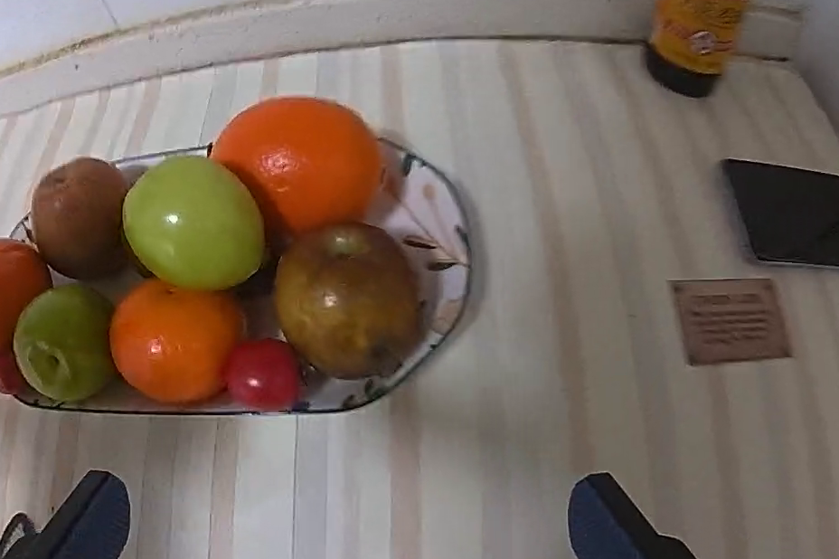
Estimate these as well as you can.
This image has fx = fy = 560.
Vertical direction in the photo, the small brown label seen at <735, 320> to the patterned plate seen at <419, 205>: up.
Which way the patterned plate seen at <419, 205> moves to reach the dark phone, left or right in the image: right.
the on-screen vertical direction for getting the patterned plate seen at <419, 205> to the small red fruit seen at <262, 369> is down
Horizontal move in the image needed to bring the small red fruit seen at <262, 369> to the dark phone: right.
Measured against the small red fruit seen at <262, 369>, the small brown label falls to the right in the image.
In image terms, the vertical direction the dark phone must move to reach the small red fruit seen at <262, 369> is down.
